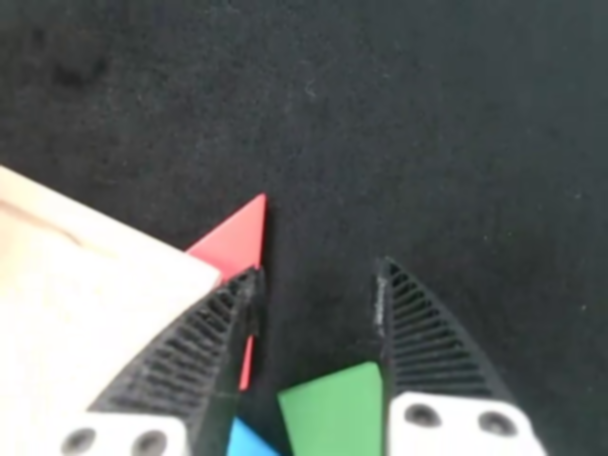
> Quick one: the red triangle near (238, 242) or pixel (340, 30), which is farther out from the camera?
pixel (340, 30)
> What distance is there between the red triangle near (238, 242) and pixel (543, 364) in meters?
0.123 meters
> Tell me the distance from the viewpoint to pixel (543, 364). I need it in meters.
0.164 meters
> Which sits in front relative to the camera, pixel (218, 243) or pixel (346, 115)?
pixel (218, 243)
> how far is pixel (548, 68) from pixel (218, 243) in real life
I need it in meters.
0.170 meters
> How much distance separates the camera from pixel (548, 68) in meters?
0.200 meters
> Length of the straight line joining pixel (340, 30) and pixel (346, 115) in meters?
0.040 meters
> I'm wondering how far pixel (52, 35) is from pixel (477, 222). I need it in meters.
0.184 meters
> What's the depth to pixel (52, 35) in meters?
0.169 meters
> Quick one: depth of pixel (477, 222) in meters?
0.175 meters
